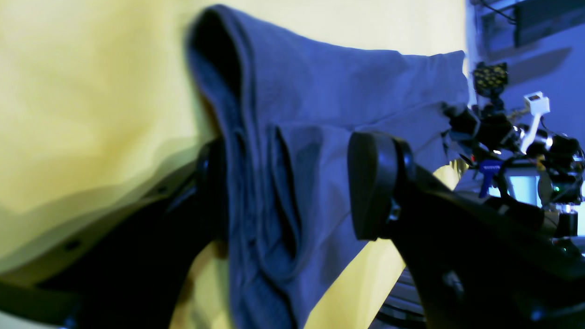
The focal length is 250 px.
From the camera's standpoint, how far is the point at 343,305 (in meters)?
0.189

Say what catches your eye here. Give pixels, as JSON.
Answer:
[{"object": "shirt", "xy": [323, 89]}]

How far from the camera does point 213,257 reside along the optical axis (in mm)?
105

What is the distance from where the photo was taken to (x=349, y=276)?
19.4cm

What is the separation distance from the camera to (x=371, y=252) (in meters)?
0.220
